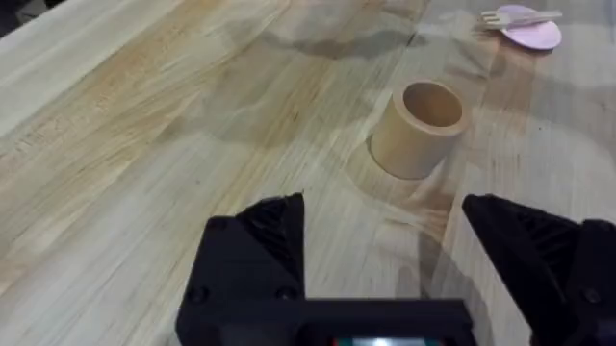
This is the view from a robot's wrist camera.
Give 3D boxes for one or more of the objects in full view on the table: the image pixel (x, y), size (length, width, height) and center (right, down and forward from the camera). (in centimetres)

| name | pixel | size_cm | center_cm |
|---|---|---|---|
| tan cylindrical cup | [422, 122] | [5.9, 5.3, 5.7] | [8.5, -3.1, 27.5] |

